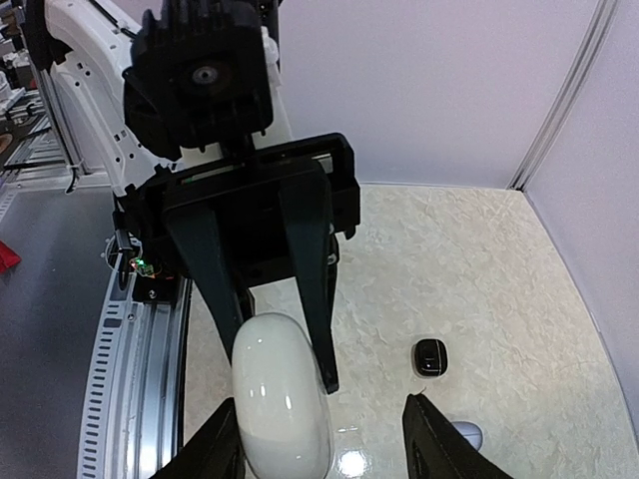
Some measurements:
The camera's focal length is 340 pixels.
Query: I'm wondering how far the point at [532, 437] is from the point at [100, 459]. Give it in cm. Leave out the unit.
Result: 57.2
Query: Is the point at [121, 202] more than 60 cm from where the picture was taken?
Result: no
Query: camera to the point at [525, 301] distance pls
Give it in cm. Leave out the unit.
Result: 51.4
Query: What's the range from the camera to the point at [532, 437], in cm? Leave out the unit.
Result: 36.1
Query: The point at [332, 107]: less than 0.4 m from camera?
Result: no
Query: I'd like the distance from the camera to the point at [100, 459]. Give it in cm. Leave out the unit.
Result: 29.1
